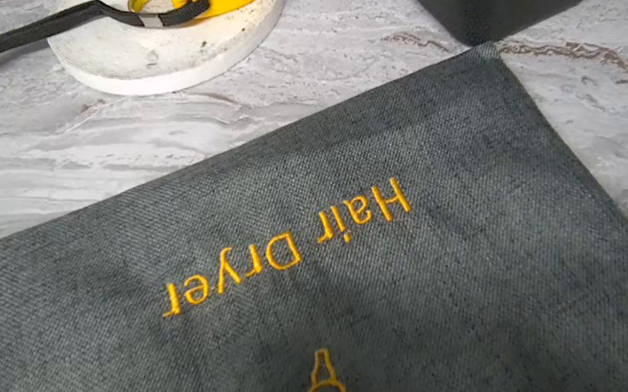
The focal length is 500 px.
depth of the spot at 456,118
a. 11.1 inches
b. 7.9 inches

b

How far is the spot at 282,379 from me, looking through this camera?
a. 2.9 inches
b. 4.2 inches
c. 8.9 inches
d. 6.1 inches

d

need distance the spot at 528,206 to the spot at 61,382
a. 6.5 inches
b. 1.2 inches
c. 2.1 inches
d. 3.7 inches

a

Determine whether the spot at 365,106 is positioned farther from the camera than the spot at 528,206.
a. No
b. Yes

b

What's the distance from my viewpoint to the spot at 390,41?
a. 14.5 inches
b. 3.8 inches
c. 5.9 inches
d. 9.2 inches

d

Please tell me the depth of the spot at 61,382 as seen from the camera.
a. 10.2 inches
b. 6.6 inches

b

Estimate depth: the spot at 307,372.
a. 3.2 inches
b. 6.1 inches

b

What distance separates the spot at 307,372 from the spot at 365,106?
a. 4.2 inches
b. 9.6 inches
c. 6.3 inches

a

